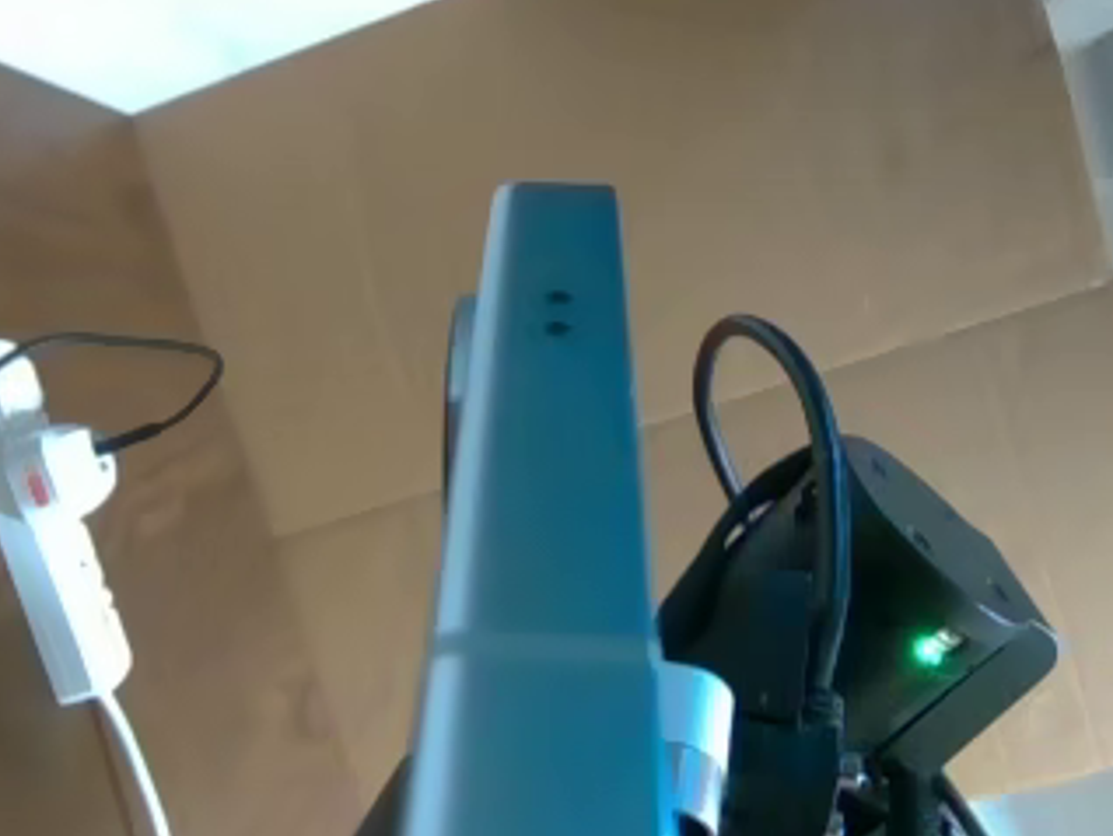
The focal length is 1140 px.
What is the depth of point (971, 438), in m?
0.980
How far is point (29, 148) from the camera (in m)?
0.816
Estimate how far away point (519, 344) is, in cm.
10.0
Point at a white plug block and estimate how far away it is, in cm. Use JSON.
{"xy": [43, 470], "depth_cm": 59.9}
